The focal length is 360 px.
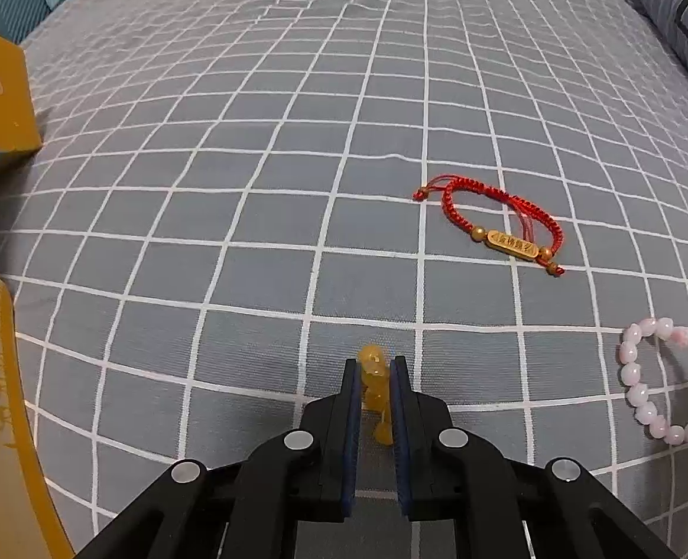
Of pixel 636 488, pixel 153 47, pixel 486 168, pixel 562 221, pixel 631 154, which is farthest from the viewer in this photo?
pixel 153 47

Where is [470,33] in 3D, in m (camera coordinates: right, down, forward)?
(0.142, -0.293, 0.338)

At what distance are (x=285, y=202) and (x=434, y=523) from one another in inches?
6.82

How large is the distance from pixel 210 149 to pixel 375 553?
9.60 inches

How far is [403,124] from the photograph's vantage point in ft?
0.77

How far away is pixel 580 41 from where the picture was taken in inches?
14.58

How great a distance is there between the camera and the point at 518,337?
0.15 meters

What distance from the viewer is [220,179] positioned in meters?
0.21

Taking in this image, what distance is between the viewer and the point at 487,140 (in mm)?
228

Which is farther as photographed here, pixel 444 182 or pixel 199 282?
pixel 444 182

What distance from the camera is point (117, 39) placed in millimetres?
365

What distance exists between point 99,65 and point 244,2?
21.5 cm

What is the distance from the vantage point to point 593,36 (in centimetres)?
38.7

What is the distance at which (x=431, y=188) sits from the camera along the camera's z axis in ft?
0.65

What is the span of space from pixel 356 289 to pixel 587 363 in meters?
0.12

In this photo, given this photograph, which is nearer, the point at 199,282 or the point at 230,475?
the point at 230,475

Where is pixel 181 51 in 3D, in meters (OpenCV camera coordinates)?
(-0.184, -0.248, 0.312)
